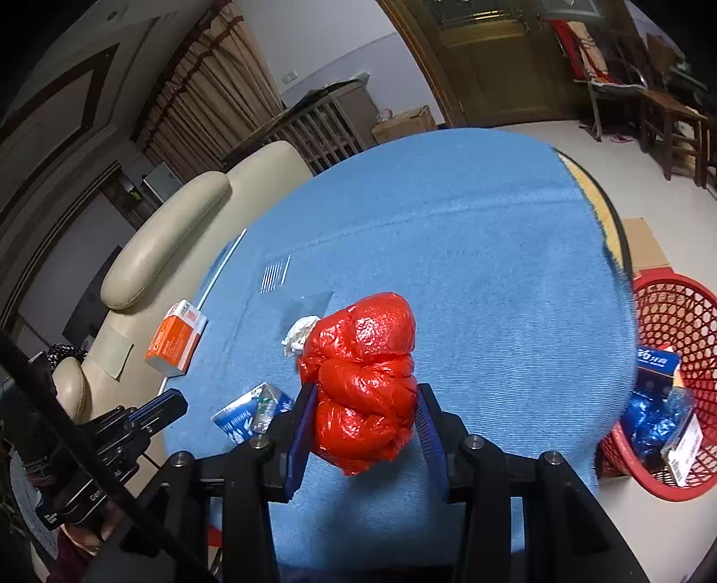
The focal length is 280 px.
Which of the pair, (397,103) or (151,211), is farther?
(151,211)

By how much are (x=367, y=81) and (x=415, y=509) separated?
2.79 m

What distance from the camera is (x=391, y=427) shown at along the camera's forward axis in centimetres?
9.2

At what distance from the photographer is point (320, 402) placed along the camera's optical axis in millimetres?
102

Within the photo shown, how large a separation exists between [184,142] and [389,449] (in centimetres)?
435.5

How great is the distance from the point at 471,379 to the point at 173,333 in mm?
482

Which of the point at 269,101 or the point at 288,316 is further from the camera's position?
the point at 269,101

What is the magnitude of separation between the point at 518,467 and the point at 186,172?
468.3cm

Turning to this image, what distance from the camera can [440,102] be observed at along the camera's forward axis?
5.937 feet

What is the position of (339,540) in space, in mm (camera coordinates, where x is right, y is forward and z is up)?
(-18, 151, -164)

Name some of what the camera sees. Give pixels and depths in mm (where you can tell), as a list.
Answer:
- red mesh basket (681, 323)
- round blue-clothed worktop (471, 269): 250 mm
- knotted red plastic bag (365, 381): 92 mm

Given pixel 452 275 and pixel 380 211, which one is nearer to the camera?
pixel 452 275

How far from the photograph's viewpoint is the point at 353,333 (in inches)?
4.21

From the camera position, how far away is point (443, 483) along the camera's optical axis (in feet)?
0.20

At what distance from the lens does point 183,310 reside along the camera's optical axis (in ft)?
1.46

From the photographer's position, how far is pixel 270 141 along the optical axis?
1952mm

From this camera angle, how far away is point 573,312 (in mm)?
169

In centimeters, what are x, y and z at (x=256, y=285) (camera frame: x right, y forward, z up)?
(-19.3, 46.9, 5.3)
